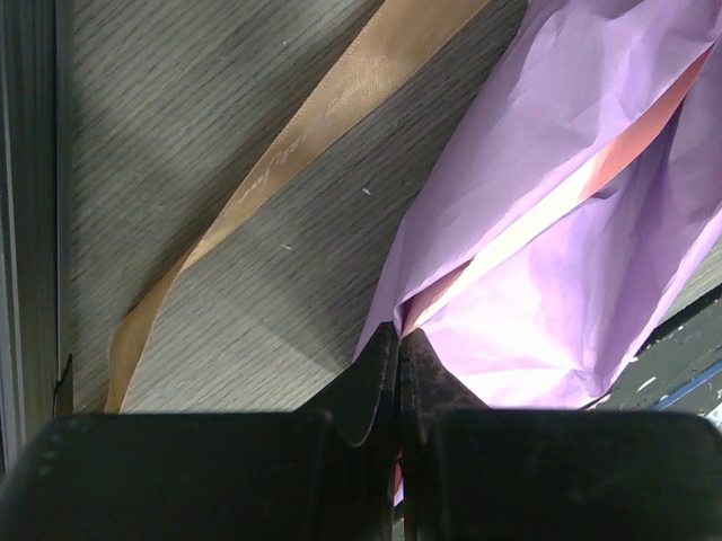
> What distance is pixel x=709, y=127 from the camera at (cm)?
12.8 cm
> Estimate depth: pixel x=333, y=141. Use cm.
15.9 cm
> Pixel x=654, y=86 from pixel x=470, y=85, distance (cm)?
6.3 cm
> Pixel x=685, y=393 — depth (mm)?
294 mm
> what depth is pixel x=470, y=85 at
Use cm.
15.8 cm
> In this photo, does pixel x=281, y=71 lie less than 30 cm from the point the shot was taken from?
yes
